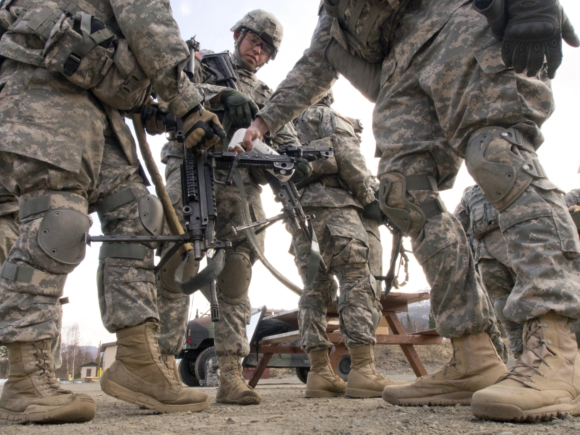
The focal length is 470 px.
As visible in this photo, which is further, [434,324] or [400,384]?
[434,324]

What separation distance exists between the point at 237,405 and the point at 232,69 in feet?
8.09

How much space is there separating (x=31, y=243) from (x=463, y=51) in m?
1.90

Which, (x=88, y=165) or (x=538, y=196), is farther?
(x=88, y=165)

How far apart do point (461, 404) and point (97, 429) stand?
1339 millimetres

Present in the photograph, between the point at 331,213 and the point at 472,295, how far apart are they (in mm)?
1960

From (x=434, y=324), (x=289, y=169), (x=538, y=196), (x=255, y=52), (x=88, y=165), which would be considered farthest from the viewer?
(x=434, y=324)

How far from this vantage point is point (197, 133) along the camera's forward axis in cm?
223

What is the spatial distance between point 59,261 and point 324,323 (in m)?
2.17

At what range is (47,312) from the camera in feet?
6.16

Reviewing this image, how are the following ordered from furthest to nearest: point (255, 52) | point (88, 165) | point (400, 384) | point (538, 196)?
point (255, 52) > point (400, 384) > point (88, 165) > point (538, 196)

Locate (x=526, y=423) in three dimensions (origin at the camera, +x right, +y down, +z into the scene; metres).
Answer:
(0.66, 0.58, 1.33)

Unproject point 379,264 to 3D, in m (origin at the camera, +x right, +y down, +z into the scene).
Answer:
(0.79, 0.41, 4.15)

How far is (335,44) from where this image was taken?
2559 millimetres

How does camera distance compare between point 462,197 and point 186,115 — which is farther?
point 462,197

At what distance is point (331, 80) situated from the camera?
2719mm

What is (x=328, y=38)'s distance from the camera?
2.65 metres

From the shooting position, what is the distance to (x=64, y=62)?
1985 mm

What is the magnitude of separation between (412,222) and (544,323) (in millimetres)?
704

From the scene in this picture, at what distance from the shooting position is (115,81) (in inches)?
84.5

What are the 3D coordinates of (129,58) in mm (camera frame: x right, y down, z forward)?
(-744, -738, 2154)

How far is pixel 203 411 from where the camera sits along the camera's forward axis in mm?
2100

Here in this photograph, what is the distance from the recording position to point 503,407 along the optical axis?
4.32 feet
